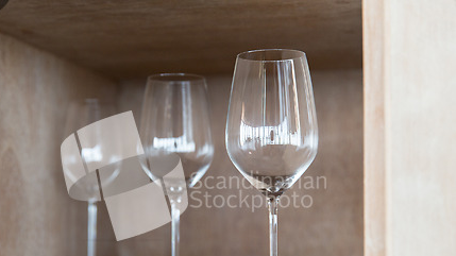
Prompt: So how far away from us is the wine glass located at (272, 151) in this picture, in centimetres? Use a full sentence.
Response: The wine glass located at (272, 151) is at a depth of 75.7 cm.

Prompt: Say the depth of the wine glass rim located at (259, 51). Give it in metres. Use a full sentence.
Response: The distance from the camera to the wine glass rim located at (259, 51) is 0.778 m.

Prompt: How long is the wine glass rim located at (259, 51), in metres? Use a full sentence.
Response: The estimate for the length of the wine glass rim located at (259, 51) is 0.057 m.

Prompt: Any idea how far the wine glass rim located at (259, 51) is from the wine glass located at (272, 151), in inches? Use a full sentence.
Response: Measured point to point, the wine glass rim located at (259, 51) and the wine glass located at (272, 151) are 3.4 in apart.

